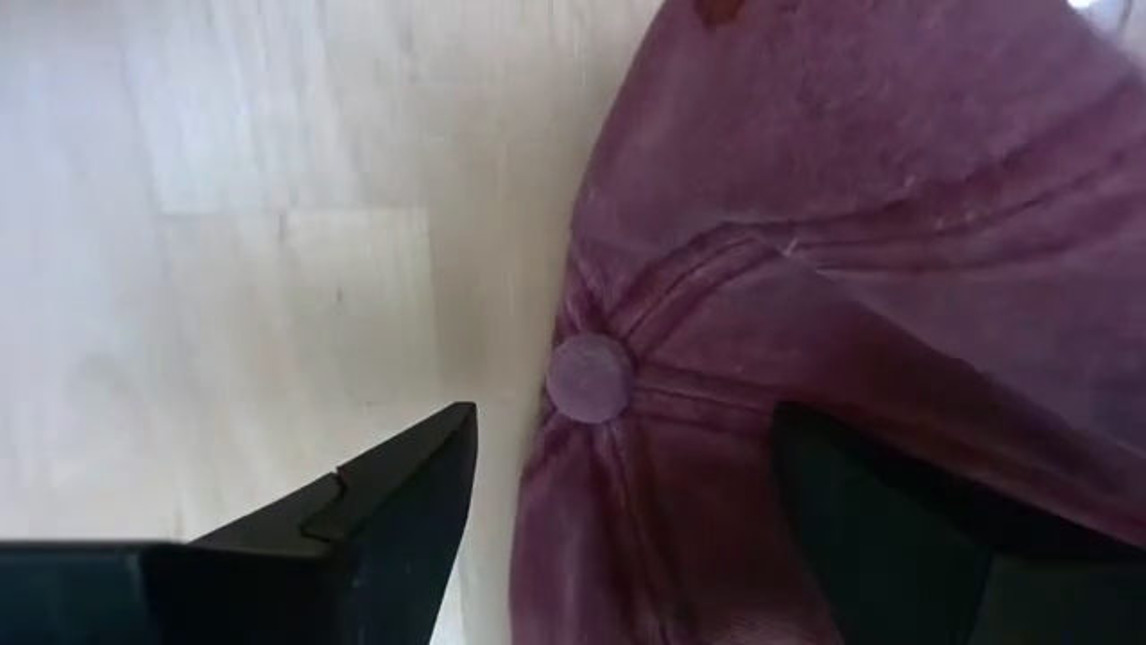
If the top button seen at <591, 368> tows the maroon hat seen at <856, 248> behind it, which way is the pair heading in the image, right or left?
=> Left
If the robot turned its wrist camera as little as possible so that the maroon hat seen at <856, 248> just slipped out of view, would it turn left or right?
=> Left
